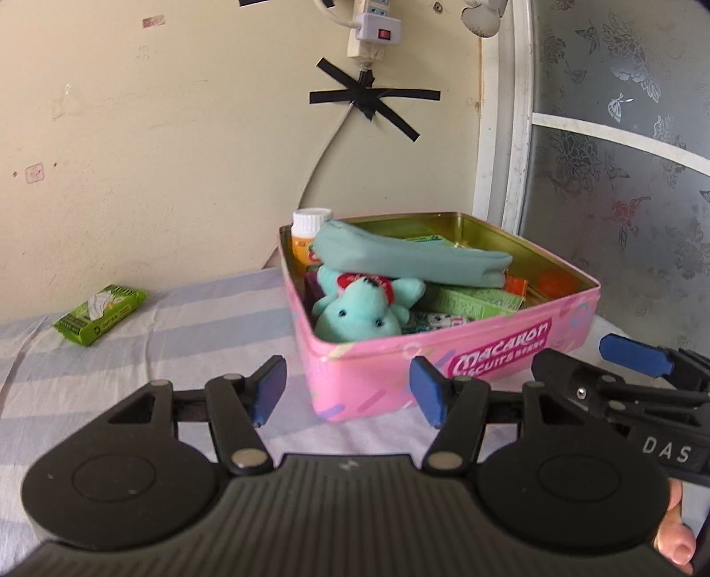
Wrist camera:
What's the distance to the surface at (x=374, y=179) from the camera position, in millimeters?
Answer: approximately 526 mm
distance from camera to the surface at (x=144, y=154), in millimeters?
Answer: approximately 362 mm
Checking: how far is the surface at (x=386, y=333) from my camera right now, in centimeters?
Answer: approximately 25.3 cm
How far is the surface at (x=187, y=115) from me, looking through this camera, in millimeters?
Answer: approximately 364 mm
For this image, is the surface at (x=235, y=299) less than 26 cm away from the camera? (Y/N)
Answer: N
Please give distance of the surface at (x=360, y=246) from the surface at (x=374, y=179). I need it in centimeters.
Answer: approximately 28.3 cm
